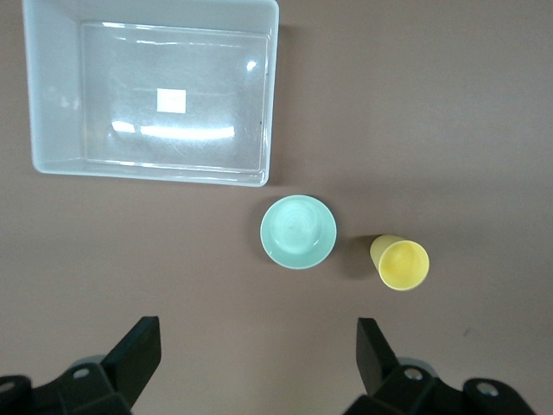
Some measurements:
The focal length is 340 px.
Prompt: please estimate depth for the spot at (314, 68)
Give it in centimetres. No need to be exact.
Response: 53 cm.

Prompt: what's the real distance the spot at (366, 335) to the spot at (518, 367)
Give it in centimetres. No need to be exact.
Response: 69 cm.

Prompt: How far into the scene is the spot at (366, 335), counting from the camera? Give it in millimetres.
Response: 132 mm.

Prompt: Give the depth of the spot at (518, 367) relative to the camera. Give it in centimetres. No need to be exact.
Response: 63 cm.

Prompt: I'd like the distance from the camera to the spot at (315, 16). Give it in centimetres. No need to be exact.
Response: 52 cm.

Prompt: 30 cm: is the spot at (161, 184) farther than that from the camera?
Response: Yes.

